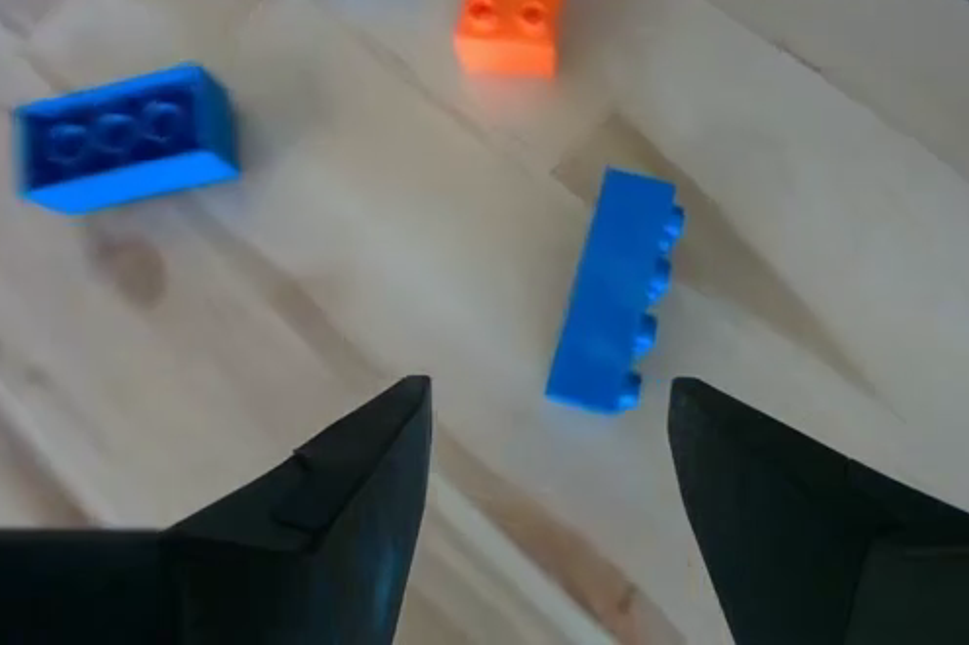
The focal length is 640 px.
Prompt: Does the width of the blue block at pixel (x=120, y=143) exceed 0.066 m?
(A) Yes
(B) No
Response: B

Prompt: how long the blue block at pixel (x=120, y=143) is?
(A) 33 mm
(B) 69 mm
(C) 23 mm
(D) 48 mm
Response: B

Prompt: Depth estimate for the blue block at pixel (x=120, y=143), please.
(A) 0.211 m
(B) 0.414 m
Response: A

